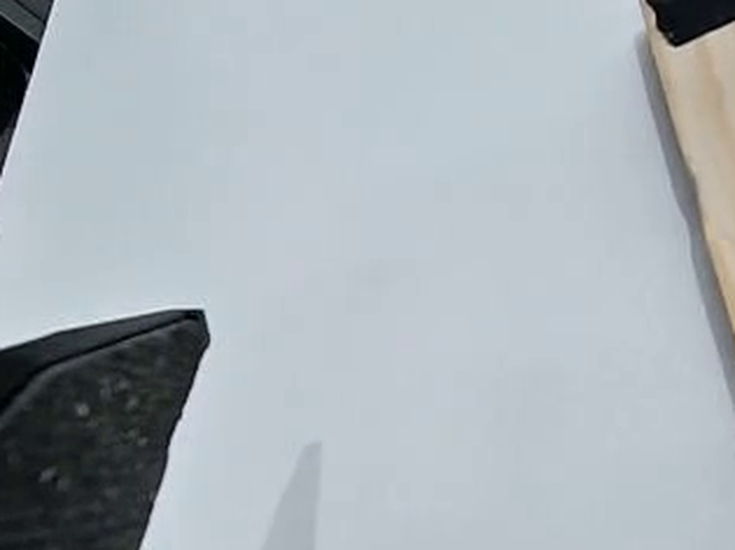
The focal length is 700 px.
The camera depth at point [376, 399] is 14.4 centimetres.
The camera depth at point [577, 481] is 11.0 centimetres.
The camera depth at point [481, 220] is 14.7 centimetres.
The camera depth at point [460, 250] is 14.7 centimetres.
